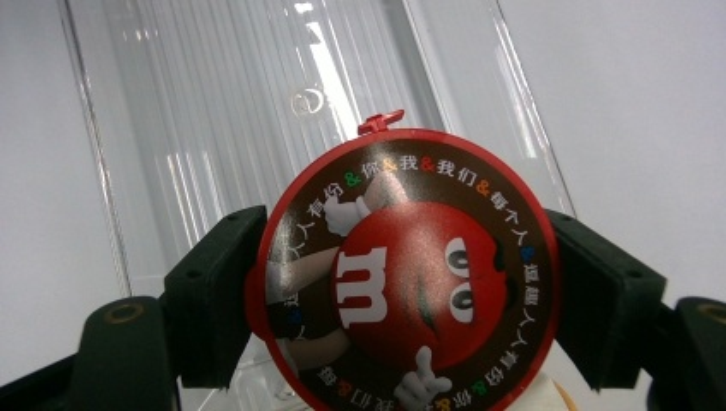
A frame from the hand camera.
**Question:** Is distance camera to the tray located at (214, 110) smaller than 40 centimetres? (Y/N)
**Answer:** Y.

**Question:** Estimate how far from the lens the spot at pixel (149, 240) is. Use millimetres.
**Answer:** Approximately 191 millimetres.

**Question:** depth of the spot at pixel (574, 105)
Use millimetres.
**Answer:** The depth is 225 millimetres.

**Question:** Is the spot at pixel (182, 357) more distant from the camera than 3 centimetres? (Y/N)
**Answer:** Y.

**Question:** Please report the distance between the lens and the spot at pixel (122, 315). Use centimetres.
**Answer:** Close to 6.1 centimetres.

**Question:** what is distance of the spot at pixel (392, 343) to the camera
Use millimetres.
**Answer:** About 67 millimetres from the camera.

